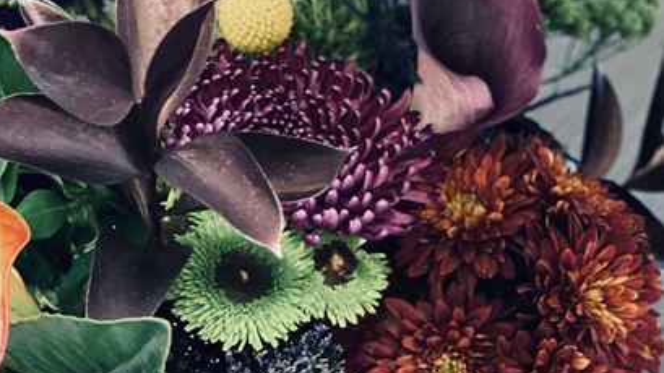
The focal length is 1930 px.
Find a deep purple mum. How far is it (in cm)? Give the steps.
Pixel: (327, 119)
Edge pixels: (206, 67), (427, 193)
Size in the image = √((427 - 206)² + (193 - 67)²) = 254 px
Real size ≈ 8.9 cm
Depth = focal length × real size / size in the image = 1930 × 8.9 / 254 = 67.6 cm
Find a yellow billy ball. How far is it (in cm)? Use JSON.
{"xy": [255, 15], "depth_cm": 74.2}
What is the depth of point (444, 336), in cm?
68.5
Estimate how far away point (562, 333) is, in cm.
67.5
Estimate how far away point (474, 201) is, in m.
0.69
